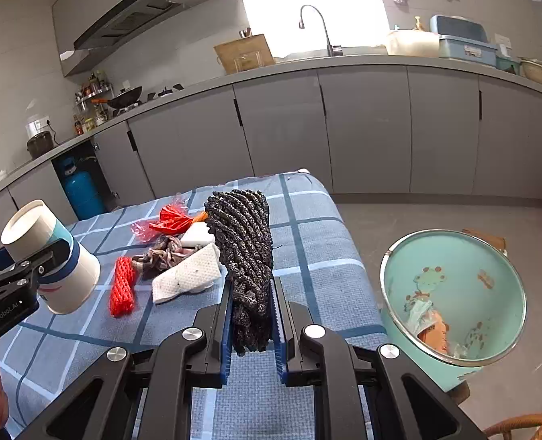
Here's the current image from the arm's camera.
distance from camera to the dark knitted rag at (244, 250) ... 127 mm.
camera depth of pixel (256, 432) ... 143 mm.
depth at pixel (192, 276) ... 297 mm.
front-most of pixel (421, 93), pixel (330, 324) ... Pixel (330, 324).
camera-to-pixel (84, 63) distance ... 1473 mm.
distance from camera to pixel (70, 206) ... 1359 mm.
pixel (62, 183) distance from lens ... 1422 mm.
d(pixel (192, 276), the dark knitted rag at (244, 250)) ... 198 mm.
